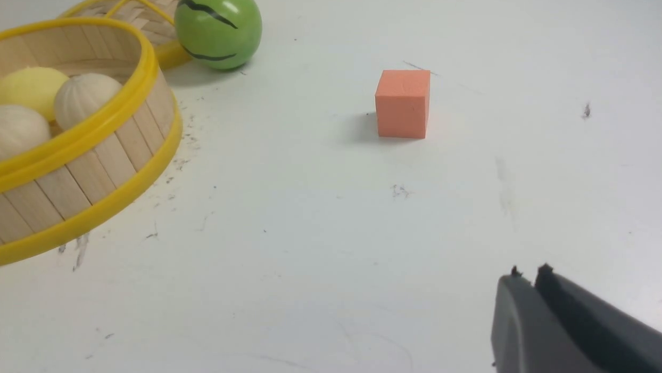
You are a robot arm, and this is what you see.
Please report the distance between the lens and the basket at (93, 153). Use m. approximately 0.308 meters
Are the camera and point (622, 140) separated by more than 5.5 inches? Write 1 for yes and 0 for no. 1
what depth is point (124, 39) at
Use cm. approximately 41.8 centimeters
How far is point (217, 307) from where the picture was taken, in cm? approximately 26.5 centimeters
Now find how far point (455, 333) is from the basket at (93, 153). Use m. approximately 0.241 meters
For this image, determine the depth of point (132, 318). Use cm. approximately 26.8 centimeters
